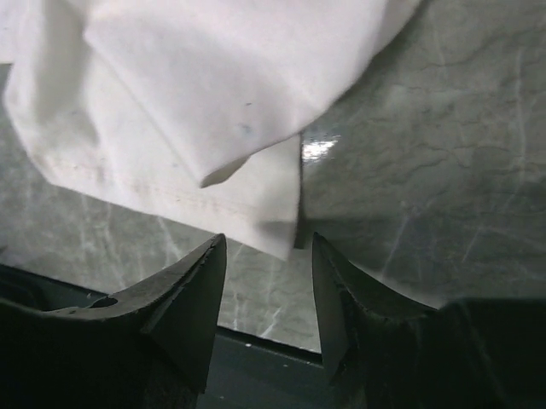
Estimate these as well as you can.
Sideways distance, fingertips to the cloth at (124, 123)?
8.2 centimeters to the left.
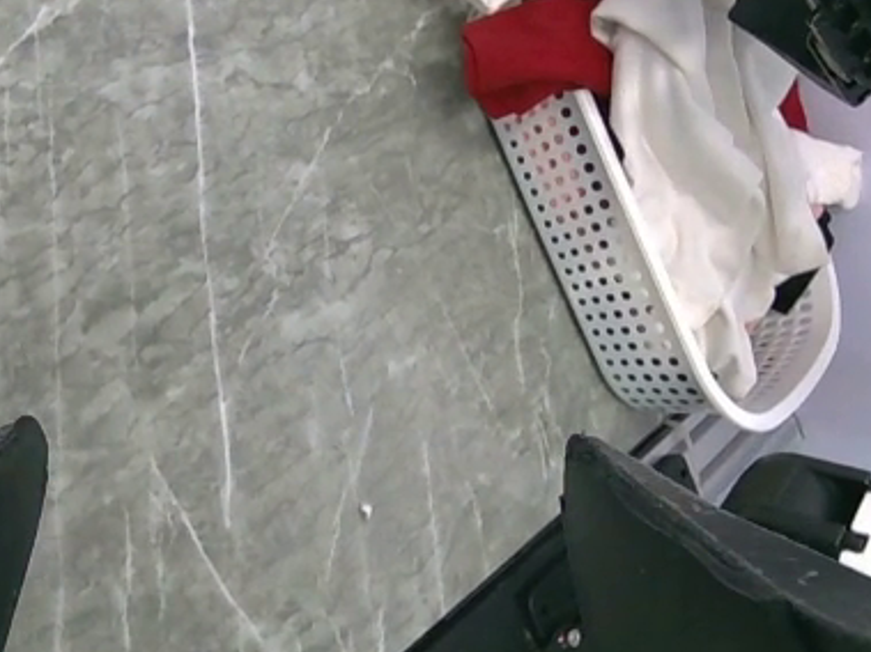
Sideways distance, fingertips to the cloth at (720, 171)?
22.2 centimeters to the right.
